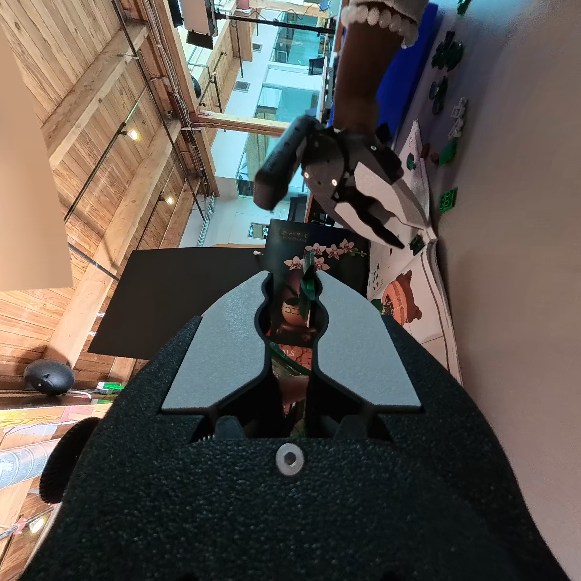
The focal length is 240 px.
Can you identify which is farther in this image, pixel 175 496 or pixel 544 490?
pixel 544 490

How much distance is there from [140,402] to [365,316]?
77 mm

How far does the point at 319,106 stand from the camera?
3.12 m

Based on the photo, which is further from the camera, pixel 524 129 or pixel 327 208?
pixel 327 208

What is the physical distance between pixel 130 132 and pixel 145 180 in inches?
26.17

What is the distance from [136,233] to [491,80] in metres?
4.73

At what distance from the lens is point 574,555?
101mm

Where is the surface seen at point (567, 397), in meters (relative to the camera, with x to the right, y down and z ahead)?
(0.126, 0.049, 0.111)

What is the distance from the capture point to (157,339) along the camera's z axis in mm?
536

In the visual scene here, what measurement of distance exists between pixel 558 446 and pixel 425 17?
0.43 m

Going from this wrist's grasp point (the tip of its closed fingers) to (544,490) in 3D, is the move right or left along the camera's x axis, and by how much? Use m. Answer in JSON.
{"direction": "right", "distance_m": 0.120}

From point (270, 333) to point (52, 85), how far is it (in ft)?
12.45

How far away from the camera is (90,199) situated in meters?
3.08

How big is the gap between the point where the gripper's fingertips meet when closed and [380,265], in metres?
0.26

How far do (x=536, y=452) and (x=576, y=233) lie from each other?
10.9 centimetres

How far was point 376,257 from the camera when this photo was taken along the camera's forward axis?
392mm

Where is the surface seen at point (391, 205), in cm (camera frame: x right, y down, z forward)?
(9.9, -8.4, 24.0)

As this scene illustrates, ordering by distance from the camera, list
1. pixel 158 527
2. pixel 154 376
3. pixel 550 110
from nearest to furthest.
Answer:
1. pixel 158 527
2. pixel 154 376
3. pixel 550 110

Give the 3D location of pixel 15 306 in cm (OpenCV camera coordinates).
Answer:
(-268.1, 15.2, 237.7)

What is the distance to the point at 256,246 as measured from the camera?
1.928ft

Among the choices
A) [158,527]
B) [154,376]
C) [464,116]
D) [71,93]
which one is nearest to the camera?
[158,527]

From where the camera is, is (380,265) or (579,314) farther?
(380,265)

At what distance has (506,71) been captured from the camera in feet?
0.58

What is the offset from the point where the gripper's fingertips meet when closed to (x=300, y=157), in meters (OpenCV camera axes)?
(0.011, -0.137, 0.124)

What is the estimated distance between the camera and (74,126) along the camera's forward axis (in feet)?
8.04

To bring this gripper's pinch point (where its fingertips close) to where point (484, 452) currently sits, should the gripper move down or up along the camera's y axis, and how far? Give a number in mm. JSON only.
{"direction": "down", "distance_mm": 45}

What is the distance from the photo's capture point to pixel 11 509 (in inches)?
86.02
